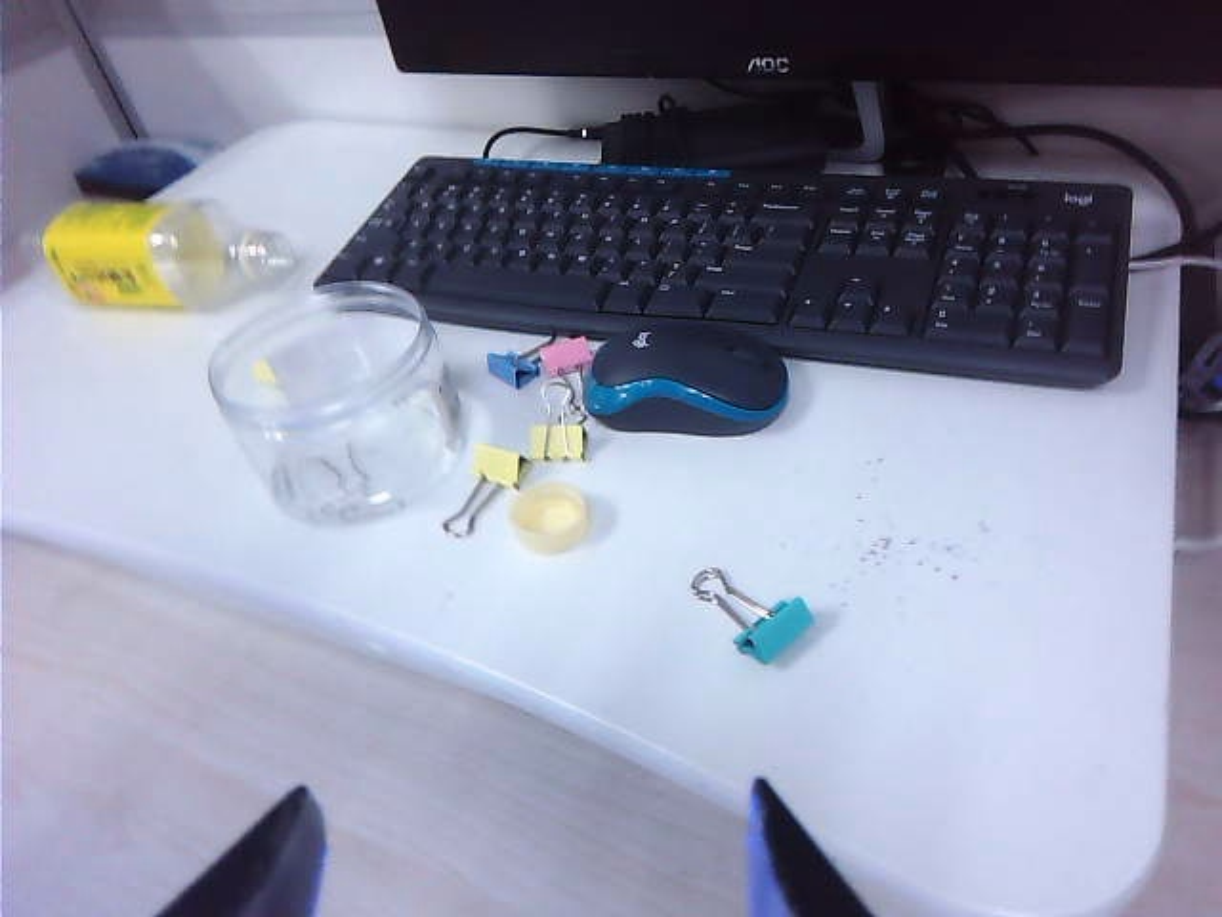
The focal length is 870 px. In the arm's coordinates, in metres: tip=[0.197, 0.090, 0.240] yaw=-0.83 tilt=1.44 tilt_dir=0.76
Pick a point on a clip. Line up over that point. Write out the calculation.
Clip: at (770, 631)
Going straight down, the gripper lands: below the picture
Gap right in the picture ≈ 0.036 m
Gap up in the picture ≈ 0.151 m
Picture right, in the arm's axes = (cos(yaw), sin(yaw)) = (cos(-0.83), sin(-0.83)) = (0.675, -0.738)
Picture up, in the arm's axes = (-sin(yaw), cos(yaw)) = (0.738, 0.675)
Move = gap right × picture right + gap up × picture up = 0.036 × (0.675, -0.738) + 0.151 × (0.738, 0.675) = (0.136, 0.075) m
New position = tip + move = (0.197, 0.090) + (0.136, 0.075) = (0.333, 0.165) m
Length of the move = √(0.136² + 0.075²) = 0.155 m
Lined up already (within 0.02 m)? 0.155 ≥ 0.02, so no
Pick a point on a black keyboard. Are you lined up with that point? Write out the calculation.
Black keyboard: at (936, 276)
Going straight down, the gripper lands: below the picture
Gap right in the picture ≈ 0.140 m
Gap up in the picture ≈ 0.345 m
Picture right, in the arm's axes = (cos(yaw), sin(yaw)) = (cos(-0.83), sin(-0.83)) = (0.675, -0.738)
Picture up, in the arm's axes = (-sin(yaw), cos(yaw)) = (0.738, 0.675)
Move = gap right × picture right + gap up × picture up = 0.140 × (0.675, -0.738) + 0.345 × (0.738, 0.675) = (0.349, 0.130) m
New position = tip + move = (0.197, 0.090) + (0.349, 0.130) = (0.546, 0.220) m
Length of the move = √(0.349² + 0.130²) = 0.372 m
Lined up (within 0.02 m)? 0.372 ≥ 0.02, so no
